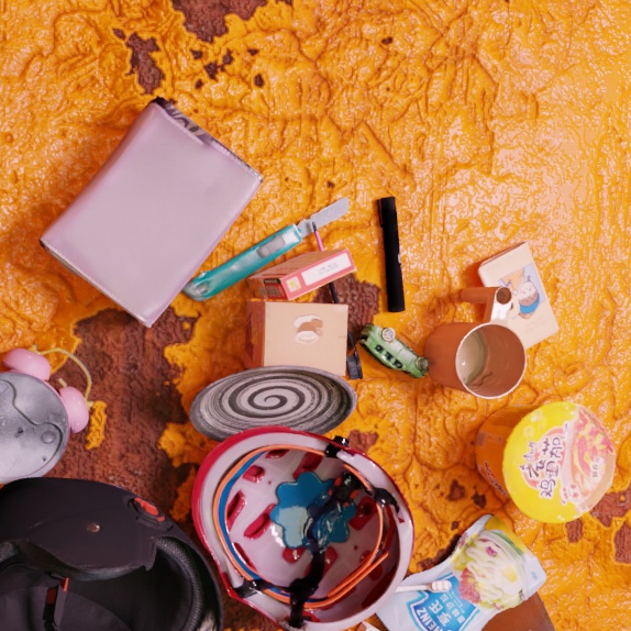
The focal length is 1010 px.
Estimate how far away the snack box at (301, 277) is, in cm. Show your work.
Edges: (253, 293), (350, 252)
Physical size across the view ≈ 11.0 cm
Apparent size = √((350 − 253)² + (293 − 252)²) = 105 px
Depth = focal length × physical size ÷ apparent size = 1010 × 11.0 ÷ 105 = 105.8 cm
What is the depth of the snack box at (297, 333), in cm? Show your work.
Edges: (246, 338), (347, 338)
Physical size across the view ≈ 11.0 cm
Apparent size = 347 − 246 = 101 px
Depth = focal length × physical size ÷ apparent size = 1010 × 11.0 ÷ 101 = 110.0 cm
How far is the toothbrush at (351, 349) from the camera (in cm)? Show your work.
Edges: (319, 228), (354, 380)
Physical size across the view ≈ 17.6 cm
Apparent size = √((354 − 319)² + (380 − 228)²) = 156 px
Depth = focal length × physical size ÷ apparent size = 1010 × 17.6 ÷ 156 = 113.9 cm
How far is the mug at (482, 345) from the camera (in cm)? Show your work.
Edges: (483, 286), (483, 398)
Physical size across the view ≈ 12.6 cm
Apparent size = 398 − 286 = 112 px
Depth = focal length × physical size ÷ apparent size = 1010 × 12.6 ÷ 112 = 113.6 cm
